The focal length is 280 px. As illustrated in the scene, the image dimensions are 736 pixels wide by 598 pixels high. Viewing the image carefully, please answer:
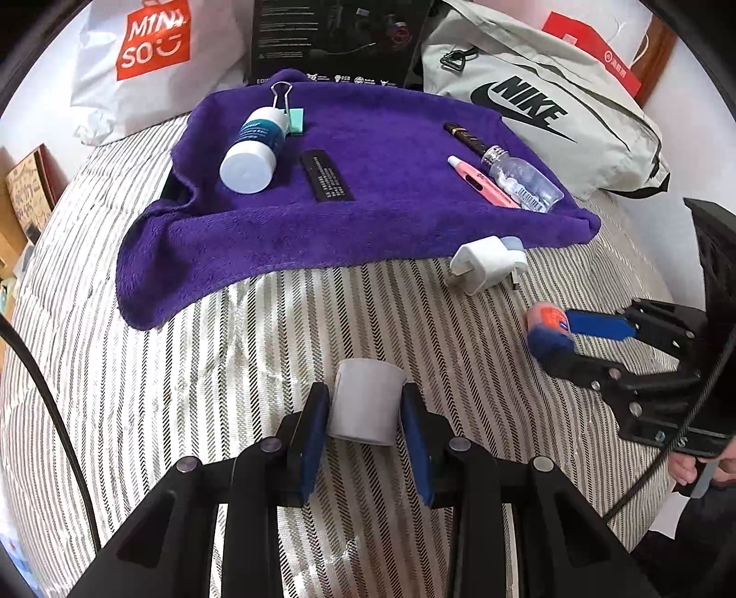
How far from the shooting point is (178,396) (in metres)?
0.112

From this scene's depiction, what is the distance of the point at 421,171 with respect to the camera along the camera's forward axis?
20.9 centimetres

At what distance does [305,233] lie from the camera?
0.435 ft

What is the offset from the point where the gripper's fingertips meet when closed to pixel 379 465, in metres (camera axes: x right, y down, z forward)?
(0.007, 0.031, -0.016)

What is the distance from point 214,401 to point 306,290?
2.93 inches

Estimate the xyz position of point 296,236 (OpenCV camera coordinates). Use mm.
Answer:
(-33, -41, 133)

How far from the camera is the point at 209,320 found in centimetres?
13.1

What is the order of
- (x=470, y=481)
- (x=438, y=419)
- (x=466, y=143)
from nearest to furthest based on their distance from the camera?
(x=470, y=481), (x=438, y=419), (x=466, y=143)

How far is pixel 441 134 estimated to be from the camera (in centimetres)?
25.3

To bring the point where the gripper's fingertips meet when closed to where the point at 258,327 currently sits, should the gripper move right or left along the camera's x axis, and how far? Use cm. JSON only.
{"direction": "left", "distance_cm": 5.2}

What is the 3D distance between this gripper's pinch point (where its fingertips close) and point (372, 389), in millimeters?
25

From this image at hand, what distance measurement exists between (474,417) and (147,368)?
0.565 feet

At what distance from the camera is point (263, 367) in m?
0.127

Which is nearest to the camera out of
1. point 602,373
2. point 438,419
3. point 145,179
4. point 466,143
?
point 438,419

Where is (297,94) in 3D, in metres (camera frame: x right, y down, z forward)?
(-0.066, -0.226, 0.211)

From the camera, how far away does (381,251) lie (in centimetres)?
15.5

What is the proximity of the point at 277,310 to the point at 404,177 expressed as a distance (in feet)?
0.472

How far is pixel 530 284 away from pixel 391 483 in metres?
0.166

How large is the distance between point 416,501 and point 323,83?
34.7cm

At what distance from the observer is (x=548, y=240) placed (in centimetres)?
19.0

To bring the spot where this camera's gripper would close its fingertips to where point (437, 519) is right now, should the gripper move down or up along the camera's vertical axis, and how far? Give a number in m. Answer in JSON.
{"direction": "down", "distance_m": 0.060}

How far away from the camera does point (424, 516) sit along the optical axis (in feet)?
0.348

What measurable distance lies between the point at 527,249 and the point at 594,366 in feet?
0.387

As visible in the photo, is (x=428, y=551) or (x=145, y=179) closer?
(x=428, y=551)

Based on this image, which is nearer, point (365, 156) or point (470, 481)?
point (470, 481)

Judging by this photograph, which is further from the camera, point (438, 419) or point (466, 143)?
point (466, 143)

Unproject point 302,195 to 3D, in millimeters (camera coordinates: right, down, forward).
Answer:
(-41, -82, 172)
